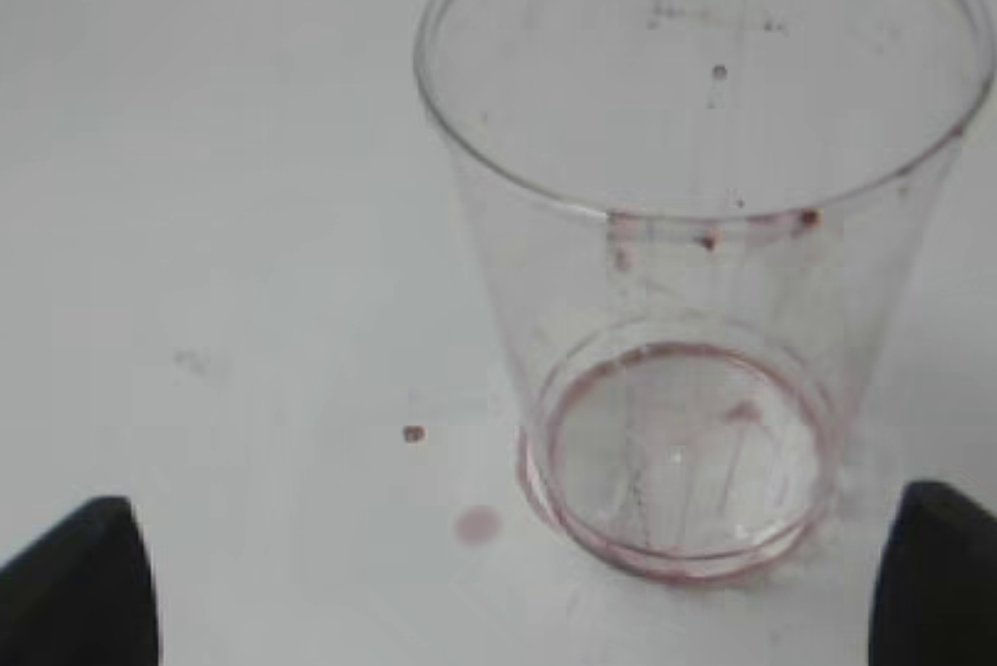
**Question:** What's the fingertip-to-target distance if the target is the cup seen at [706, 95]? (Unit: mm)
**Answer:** 109

